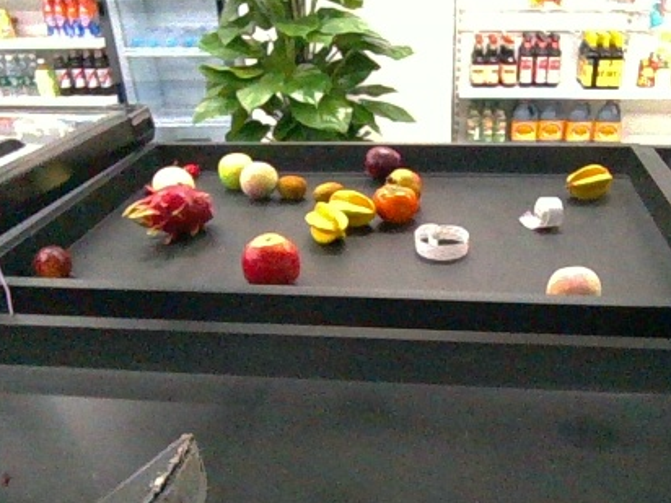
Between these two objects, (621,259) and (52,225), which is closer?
(621,259)

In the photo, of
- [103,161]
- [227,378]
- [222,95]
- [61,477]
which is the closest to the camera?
[61,477]

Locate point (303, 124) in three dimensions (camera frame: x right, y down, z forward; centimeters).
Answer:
(-10.0, -41.8, 221.3)

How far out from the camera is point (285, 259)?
1.053 meters

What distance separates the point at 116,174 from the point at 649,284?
1063mm

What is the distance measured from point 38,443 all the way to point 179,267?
0.438 metres

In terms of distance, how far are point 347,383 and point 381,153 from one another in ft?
2.582

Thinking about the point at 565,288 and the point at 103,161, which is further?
the point at 103,161

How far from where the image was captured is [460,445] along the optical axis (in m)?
0.702

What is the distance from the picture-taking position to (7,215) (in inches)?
46.04

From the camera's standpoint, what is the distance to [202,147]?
1.612m

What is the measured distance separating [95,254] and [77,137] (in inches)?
12.19

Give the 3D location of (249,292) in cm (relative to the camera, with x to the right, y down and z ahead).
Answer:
(-12.0, 5.9, 93.9)

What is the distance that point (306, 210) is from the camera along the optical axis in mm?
1349

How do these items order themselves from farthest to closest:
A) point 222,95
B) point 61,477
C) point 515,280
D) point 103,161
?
point 222,95
point 103,161
point 515,280
point 61,477

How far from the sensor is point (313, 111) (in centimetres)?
221.0

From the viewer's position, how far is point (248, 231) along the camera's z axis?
4.181ft

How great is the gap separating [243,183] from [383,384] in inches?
29.20

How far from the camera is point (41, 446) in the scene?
2.502 feet

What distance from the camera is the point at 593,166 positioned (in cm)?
132.8

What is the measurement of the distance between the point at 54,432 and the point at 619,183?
1.180 m

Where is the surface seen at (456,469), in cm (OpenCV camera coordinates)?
(13.0, 23.4, 67.1)

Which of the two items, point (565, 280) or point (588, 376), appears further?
point (565, 280)
